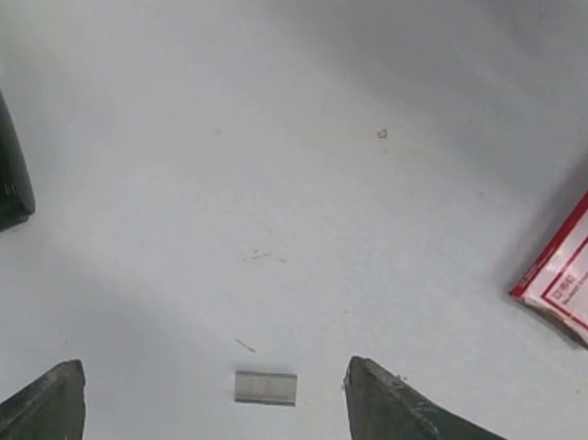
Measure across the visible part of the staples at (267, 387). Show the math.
True span ≈ 2.6 cm
Opposite edges: (235, 385), (296, 390)
Span in pixels = √((296 - 235)² + (390 - 385)²) = 61 px
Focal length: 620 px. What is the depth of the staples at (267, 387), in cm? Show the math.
Depth = focal length × true span / span in pixels = 620 × 2.6 / 61 = 26.4 cm
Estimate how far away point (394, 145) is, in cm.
24.8
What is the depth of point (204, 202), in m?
0.258
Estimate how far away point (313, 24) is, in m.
0.245
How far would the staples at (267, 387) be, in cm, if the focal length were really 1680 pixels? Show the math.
Depth = focal length × true span / span in pixels = 1680 × 2.6 / 61 = 71.6 cm
